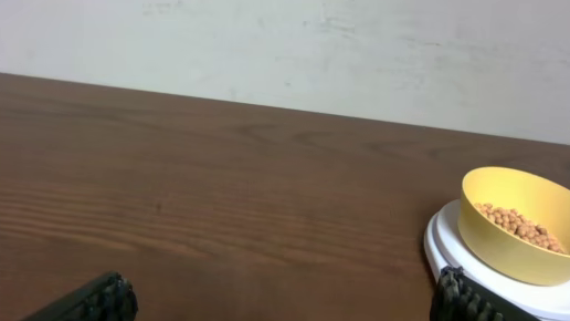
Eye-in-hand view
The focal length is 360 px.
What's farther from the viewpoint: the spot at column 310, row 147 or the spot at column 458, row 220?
The spot at column 310, row 147
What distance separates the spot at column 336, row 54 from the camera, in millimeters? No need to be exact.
~572 mm
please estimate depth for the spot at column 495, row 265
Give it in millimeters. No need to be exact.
~287 mm
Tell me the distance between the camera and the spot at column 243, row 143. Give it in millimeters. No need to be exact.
~492 mm
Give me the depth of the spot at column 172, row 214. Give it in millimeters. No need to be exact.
~352 mm
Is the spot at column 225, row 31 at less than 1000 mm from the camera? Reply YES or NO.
YES
